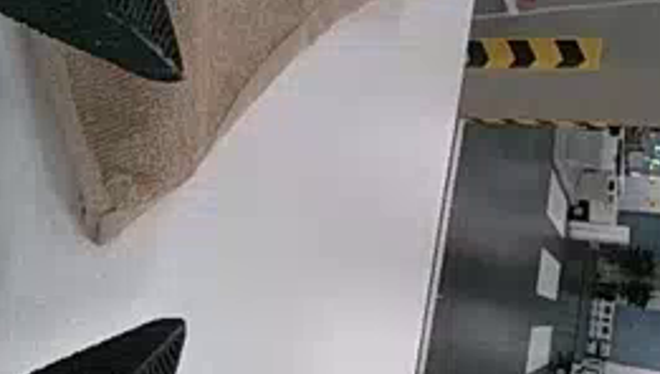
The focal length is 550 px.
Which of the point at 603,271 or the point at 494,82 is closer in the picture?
the point at 494,82

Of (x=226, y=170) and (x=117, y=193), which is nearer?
(x=117, y=193)

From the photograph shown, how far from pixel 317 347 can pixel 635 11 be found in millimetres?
2069

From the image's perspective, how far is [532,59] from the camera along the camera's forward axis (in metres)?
2.123

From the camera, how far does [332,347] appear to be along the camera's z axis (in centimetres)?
38.1

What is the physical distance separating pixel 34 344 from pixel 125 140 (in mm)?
83

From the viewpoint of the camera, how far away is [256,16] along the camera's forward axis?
284 mm

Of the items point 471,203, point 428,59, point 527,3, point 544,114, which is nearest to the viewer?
point 428,59

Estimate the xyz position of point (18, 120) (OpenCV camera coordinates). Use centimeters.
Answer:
(-11.0, -2.4, 20.8)

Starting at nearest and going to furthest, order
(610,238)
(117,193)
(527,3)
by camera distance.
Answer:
(117,193)
(527,3)
(610,238)

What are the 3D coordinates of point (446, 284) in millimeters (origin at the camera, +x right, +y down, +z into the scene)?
(709, 592, 3269)

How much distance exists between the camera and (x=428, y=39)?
477mm

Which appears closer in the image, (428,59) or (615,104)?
(428,59)

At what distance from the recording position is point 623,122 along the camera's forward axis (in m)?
2.510

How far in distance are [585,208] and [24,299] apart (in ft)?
30.162

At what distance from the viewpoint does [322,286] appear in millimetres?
363

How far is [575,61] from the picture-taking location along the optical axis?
2041mm

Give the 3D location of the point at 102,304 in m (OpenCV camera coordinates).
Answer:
(-0.091, 0.048, 0.233)

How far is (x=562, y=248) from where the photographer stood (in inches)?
310.33

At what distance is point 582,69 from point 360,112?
6.593 feet

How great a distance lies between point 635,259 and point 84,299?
43.474ft

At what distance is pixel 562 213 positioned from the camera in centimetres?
756.6

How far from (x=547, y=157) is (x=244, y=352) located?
6.292 meters
